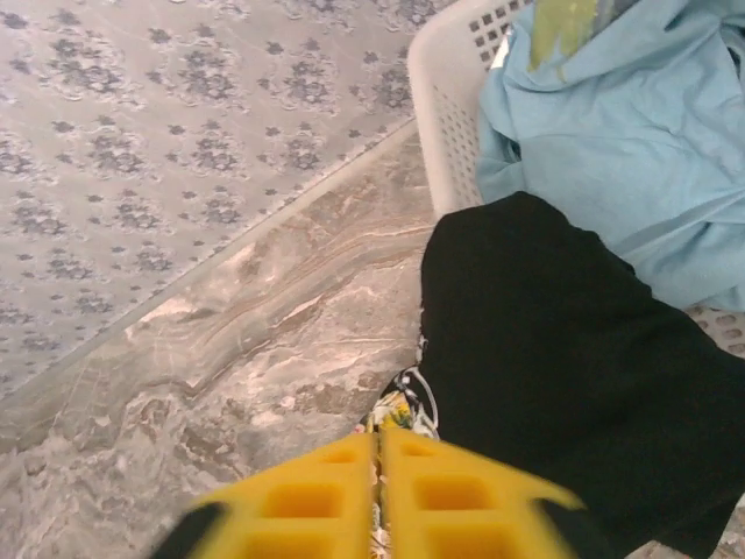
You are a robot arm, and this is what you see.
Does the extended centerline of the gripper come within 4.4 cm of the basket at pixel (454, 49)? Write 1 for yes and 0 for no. 0
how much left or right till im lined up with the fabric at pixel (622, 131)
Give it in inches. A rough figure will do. 6 to the right
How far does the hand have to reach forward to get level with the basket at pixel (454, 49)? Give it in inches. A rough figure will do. 13
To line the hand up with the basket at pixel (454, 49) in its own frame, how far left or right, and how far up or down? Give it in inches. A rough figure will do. 2 to the right / 3 up
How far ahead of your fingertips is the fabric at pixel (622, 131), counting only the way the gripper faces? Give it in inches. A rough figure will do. 10
